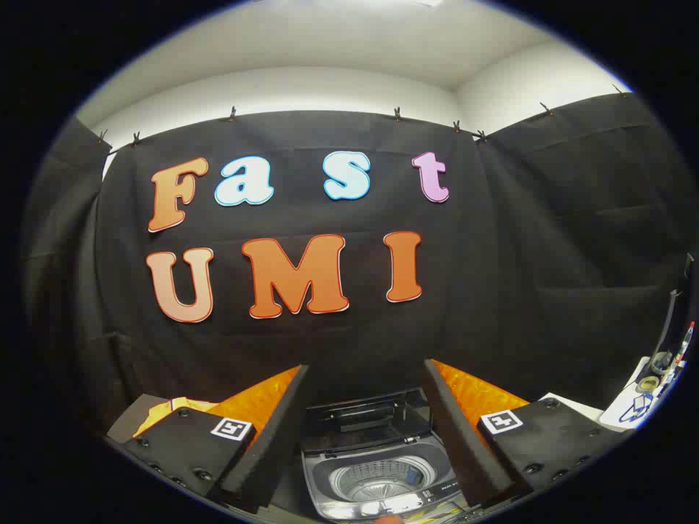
the surface at (x=168, y=316) camera range:
689 mm
the surface at (x=537, y=187) depth from viewpoint:
806 mm
the surface at (x=547, y=342)–the surface at (x=410, y=94) distance:
1761 mm
depth of the surface at (x=232, y=333):
751 mm
distance camera to the surface at (x=414, y=322):
914 mm
